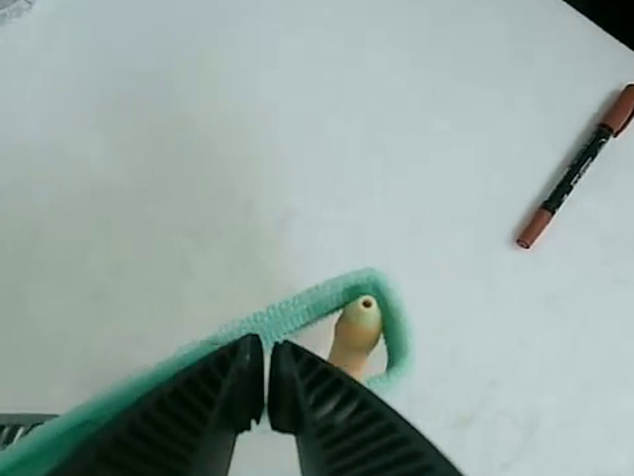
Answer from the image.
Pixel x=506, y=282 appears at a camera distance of 35.2 cm.
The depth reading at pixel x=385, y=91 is 38.6 cm.
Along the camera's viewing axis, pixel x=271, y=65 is 38.8 cm out.
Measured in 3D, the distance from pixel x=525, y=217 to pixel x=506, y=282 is 4.3 cm.
